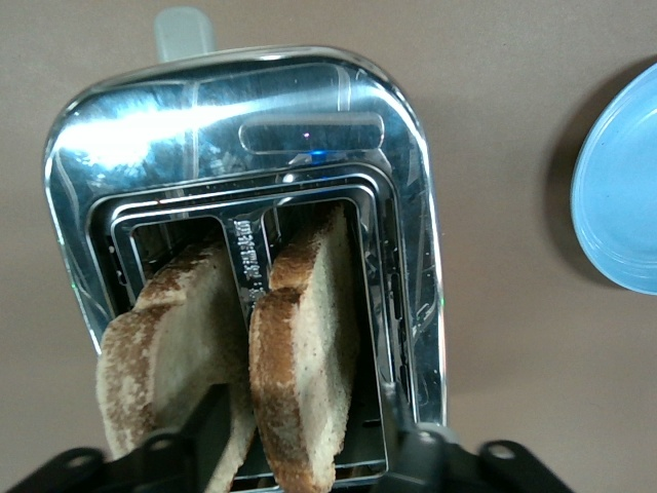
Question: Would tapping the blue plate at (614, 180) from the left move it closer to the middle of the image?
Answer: no

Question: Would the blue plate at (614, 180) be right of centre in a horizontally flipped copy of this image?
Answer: no

